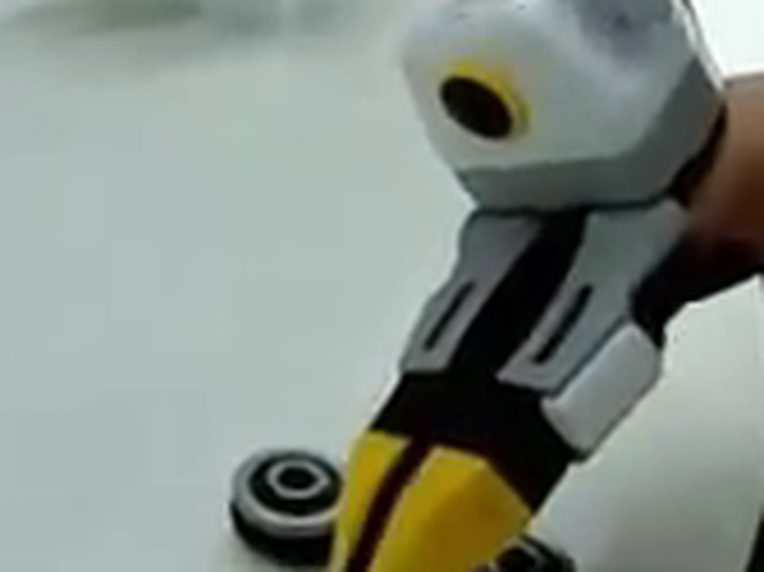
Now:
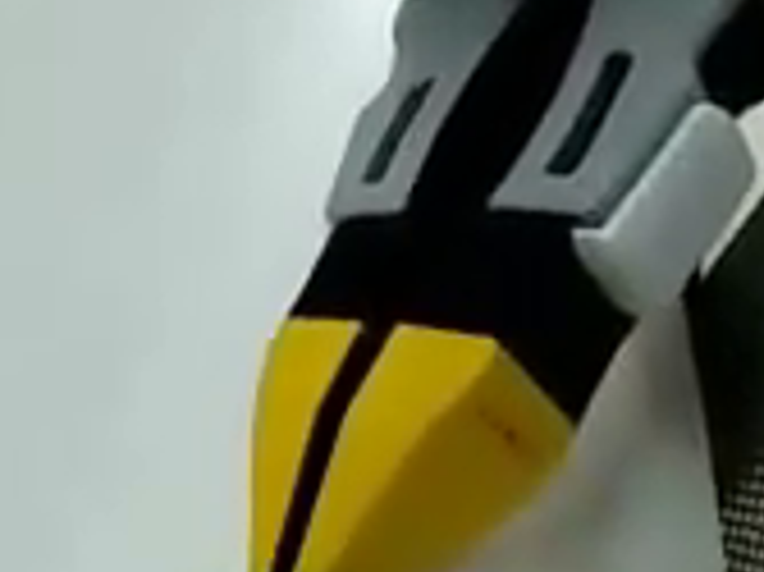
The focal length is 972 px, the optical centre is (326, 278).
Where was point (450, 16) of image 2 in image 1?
moved
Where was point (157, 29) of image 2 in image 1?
hidden
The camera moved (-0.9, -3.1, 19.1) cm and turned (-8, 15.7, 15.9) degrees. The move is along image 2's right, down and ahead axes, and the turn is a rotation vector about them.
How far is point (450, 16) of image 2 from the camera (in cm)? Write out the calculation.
Same point in image 1: it moved, so can't triangulate
Estimated depth ≈ 18.1 cm
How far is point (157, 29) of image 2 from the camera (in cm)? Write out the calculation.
Same point in image 1: hidden, so can't triangulate
Estimated depth ≈ 38.1 cm
